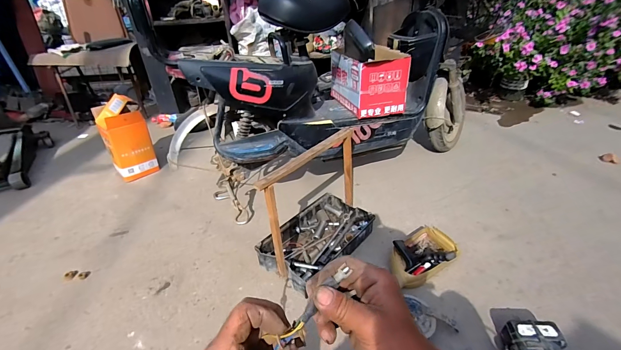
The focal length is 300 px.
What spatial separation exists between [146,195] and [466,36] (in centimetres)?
146.8

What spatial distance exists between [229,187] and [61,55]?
4.736ft

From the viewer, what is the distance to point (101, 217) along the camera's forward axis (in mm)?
1209

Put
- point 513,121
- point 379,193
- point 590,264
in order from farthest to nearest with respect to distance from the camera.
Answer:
point 513,121 > point 379,193 > point 590,264

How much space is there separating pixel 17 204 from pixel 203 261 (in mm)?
988

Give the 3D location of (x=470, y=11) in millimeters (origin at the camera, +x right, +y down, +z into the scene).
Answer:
(575, -587, 1081)

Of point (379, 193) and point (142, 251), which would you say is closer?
point (142, 251)

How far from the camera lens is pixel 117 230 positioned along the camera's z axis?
1144 mm

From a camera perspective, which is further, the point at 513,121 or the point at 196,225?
the point at 513,121

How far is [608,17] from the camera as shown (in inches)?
56.18

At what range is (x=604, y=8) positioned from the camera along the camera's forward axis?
1447 millimetres

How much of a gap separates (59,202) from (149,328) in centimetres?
86.1

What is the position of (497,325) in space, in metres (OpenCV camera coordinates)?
(0.507, 0.409, 0.817)

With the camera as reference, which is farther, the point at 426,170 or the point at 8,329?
the point at 426,170

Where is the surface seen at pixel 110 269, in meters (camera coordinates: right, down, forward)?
(-0.655, 0.310, 0.985)

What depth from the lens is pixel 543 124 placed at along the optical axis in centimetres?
160.2

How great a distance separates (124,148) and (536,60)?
2.013m

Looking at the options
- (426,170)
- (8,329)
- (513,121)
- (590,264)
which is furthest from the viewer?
(513,121)

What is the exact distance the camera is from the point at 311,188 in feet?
4.385

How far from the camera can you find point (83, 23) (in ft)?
6.299

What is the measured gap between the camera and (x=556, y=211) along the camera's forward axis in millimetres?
1089

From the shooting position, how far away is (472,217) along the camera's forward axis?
3.736 feet

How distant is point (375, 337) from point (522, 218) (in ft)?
3.588
